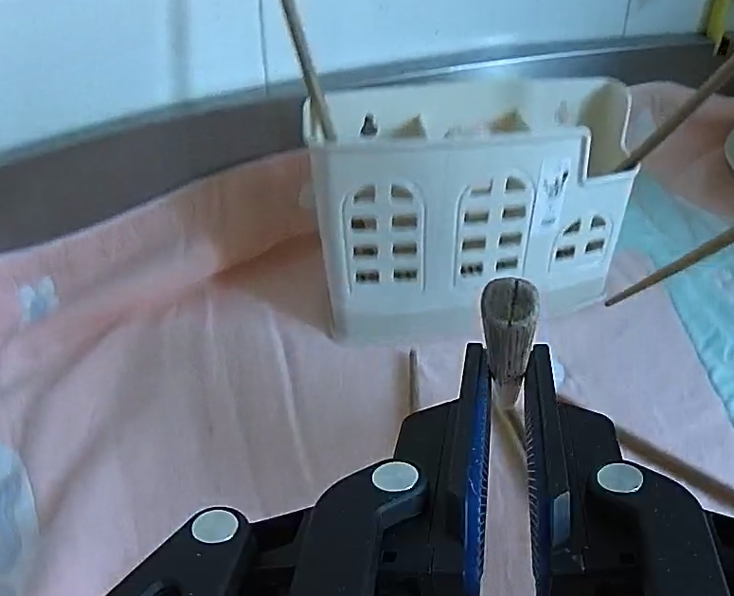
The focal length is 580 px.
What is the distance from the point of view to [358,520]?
7.2 cm

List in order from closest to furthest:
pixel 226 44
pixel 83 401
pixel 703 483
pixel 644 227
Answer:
pixel 703 483 → pixel 83 401 → pixel 226 44 → pixel 644 227

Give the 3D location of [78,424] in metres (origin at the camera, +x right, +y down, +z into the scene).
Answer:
(-0.183, 0.081, 0.326)

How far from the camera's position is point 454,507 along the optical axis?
0.077 m

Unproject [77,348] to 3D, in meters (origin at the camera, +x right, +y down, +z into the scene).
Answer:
(-0.202, 0.040, 0.367)

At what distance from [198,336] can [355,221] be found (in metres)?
0.145

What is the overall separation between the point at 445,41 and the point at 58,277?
347 mm

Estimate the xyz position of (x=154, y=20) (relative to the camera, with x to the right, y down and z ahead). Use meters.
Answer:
(-0.151, -0.174, 0.341)

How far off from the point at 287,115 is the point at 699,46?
40.7 centimetres

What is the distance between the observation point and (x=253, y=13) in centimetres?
36.1

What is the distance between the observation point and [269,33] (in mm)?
374

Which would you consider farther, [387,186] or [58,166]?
[58,166]

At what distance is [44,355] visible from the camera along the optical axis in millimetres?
363

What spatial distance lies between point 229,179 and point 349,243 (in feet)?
0.414

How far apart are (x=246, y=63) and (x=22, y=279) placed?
232 mm

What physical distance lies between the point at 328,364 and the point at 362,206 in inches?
4.27

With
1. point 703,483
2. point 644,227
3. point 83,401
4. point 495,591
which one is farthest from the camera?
point 644,227

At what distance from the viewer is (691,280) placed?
0.390 m

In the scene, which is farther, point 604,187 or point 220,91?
point 220,91

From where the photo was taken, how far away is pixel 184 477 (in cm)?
30.7

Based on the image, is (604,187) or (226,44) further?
(226,44)

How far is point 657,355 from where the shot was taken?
1.127 ft

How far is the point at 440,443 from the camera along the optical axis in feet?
0.304
